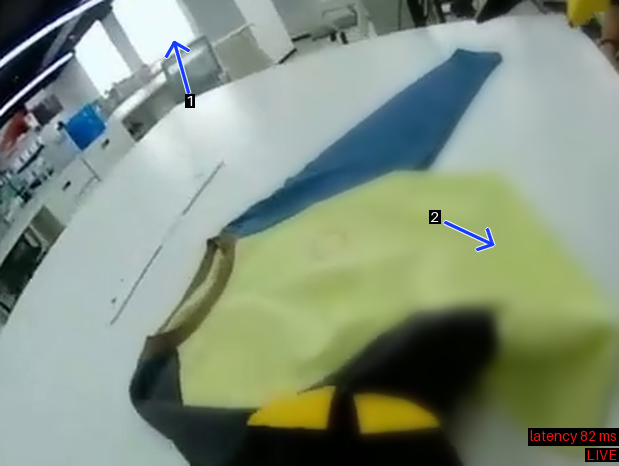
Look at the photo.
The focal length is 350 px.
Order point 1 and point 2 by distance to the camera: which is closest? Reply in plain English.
I'd say point 2.
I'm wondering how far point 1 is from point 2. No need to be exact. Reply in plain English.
Estimated: 5965 mm.
